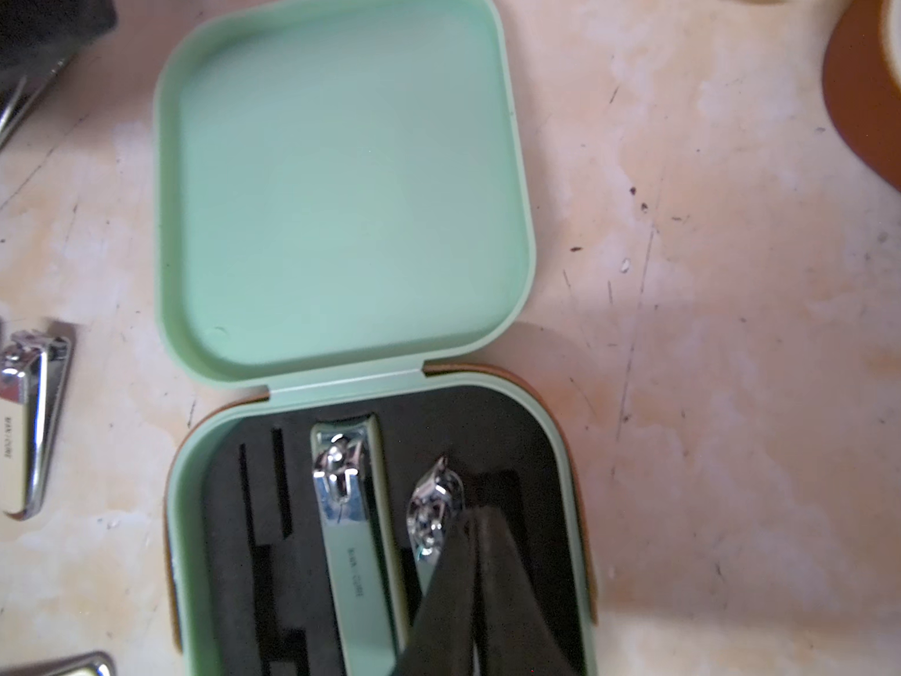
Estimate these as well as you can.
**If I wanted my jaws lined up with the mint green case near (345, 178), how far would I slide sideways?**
Roughly 4.0 centimeters left for the mint green case near (345, 178).

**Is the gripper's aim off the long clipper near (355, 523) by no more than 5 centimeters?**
Yes

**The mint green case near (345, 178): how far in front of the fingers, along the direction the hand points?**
6.8 centimeters or so.

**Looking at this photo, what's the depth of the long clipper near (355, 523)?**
The camera is 10.9 centimeters from the long clipper near (355, 523).

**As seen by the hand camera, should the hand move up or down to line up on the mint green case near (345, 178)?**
Should be up.

